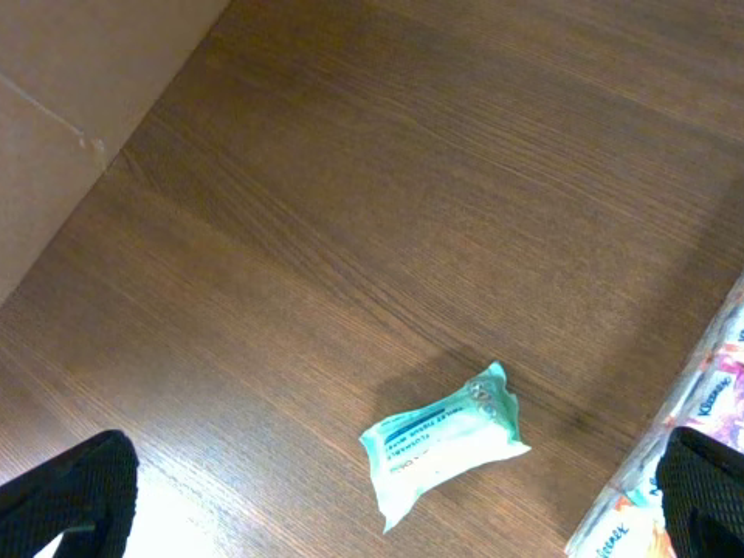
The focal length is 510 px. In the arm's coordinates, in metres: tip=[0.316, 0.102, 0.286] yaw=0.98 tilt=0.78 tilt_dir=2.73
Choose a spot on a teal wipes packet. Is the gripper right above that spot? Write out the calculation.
Teal wipes packet: at (436, 440)
Spot straight below the gripper: (483, 446)
Offset right in the picture ≈ -0.032 m
Offset up in the picture ≈ 0.004 m
Picture right, in the arm's axes = (cos(yaw), sin(yaw)) = (cos(0.98), sin(0.98)) = (0.557, 0.830)
Picture up, in the arm's axes = (-sin(yaw), cos(yaw)) = (-0.830, 0.557)
Move = offset right · picture right + offset up · picture up = -0.032 · (0.557, 0.830) + 0.004 · (-0.830, 0.557) = (-0.021, -0.024) m
New position = tip + move = (0.316, 0.102) + (-0.021, -0.024) = (0.295, 0.078) m
Length of the move = √((-0.021)² + (-0.024)²) = 0.032 m
Lined up (within 0.02 m)? 0.032 ≥ 0.02, so no
